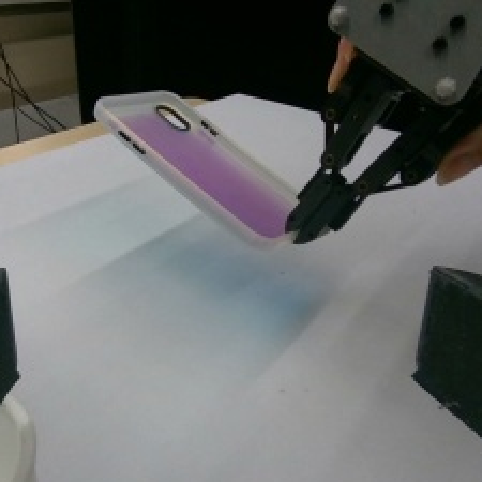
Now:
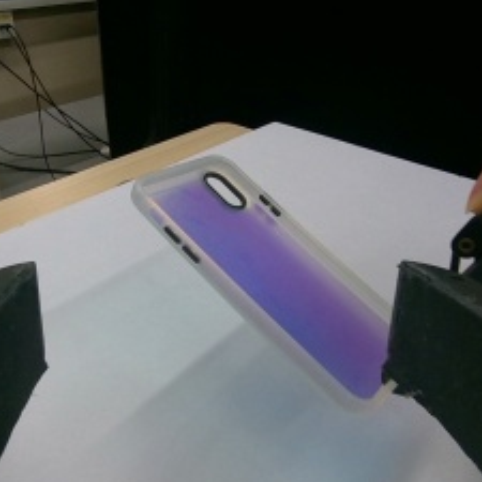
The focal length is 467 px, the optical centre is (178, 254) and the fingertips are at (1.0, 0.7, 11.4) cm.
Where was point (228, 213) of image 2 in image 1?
[174, 132]
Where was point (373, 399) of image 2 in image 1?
[277, 239]
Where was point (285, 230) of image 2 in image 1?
[220, 146]
